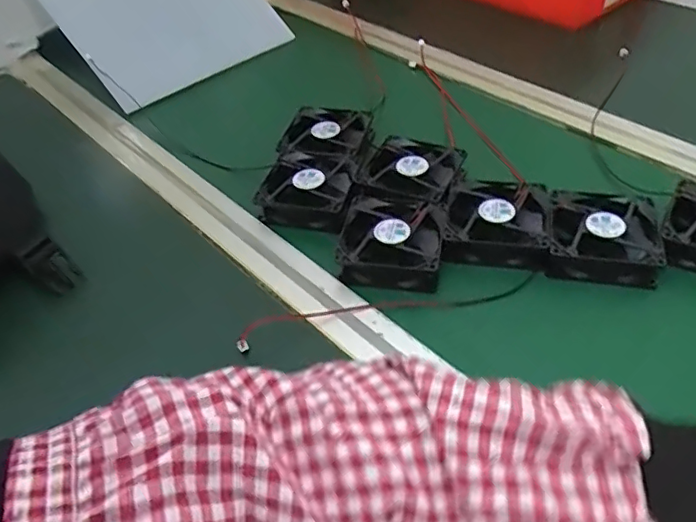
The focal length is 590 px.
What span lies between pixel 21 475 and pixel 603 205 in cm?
43.5

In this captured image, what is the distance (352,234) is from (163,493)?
30.5 cm

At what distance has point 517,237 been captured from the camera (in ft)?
1.52

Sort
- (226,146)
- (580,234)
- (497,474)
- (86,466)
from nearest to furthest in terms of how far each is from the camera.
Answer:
(86,466)
(497,474)
(580,234)
(226,146)

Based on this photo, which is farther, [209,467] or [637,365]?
[637,365]

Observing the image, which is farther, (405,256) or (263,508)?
(405,256)

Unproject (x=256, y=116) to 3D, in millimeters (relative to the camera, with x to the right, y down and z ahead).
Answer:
(-146, -231, 947)

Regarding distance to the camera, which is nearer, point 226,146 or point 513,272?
point 513,272

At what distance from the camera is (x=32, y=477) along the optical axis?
0.19 meters

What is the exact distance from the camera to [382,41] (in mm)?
726

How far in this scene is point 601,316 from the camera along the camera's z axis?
45.3 centimetres

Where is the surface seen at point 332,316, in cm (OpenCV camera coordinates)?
(-1.2, 4.1, 44.1)

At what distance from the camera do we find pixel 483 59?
0.79m

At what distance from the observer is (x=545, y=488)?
0.734 feet

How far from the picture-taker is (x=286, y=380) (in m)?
0.25

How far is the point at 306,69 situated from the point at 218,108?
0.18 m

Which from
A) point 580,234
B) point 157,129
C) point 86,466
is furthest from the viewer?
point 157,129

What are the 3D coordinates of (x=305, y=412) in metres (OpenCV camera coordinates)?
(-0.017, 0.060, 0.235)

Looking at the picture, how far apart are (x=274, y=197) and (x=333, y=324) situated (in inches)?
5.63

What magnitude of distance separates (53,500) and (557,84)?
77.1 cm

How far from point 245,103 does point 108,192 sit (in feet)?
0.85

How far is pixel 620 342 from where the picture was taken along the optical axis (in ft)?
1.49

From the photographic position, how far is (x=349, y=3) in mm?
807
